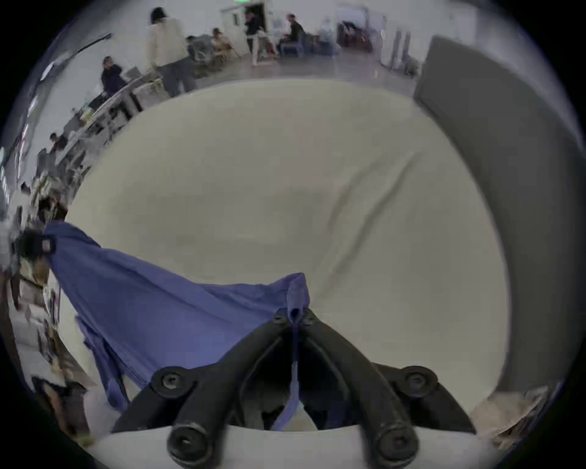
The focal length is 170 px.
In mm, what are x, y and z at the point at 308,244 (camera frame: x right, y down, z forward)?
(27, 18, 315)

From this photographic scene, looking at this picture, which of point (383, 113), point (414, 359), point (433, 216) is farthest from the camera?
point (383, 113)

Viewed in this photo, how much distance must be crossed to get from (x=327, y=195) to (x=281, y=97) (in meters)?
0.56

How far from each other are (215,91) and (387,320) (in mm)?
1224

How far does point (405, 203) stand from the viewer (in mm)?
356

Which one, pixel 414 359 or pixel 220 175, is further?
pixel 220 175

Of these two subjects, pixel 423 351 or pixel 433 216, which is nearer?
pixel 423 351

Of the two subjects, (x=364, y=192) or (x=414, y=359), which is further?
(x=364, y=192)

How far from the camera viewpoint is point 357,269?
0.30m

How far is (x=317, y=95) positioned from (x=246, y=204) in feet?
2.10

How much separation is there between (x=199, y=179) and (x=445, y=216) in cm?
65.2

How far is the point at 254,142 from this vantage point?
1.436 ft

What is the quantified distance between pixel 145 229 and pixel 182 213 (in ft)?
0.38

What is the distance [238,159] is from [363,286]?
0.41m

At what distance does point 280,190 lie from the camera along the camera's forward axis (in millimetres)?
364

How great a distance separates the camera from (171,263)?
0.965 feet

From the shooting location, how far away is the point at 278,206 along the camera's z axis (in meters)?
0.35

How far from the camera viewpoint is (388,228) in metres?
0.33

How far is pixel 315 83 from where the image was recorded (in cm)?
69.1

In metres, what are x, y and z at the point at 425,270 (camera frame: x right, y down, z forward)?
(0.279, 0.076, 0.291)

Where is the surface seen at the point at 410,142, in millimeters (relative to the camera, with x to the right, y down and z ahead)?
(420, -329, 469)

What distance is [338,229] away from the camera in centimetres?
32.7

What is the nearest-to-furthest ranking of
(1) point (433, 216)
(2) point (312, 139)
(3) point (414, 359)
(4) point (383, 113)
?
(3) point (414, 359) → (1) point (433, 216) → (2) point (312, 139) → (4) point (383, 113)
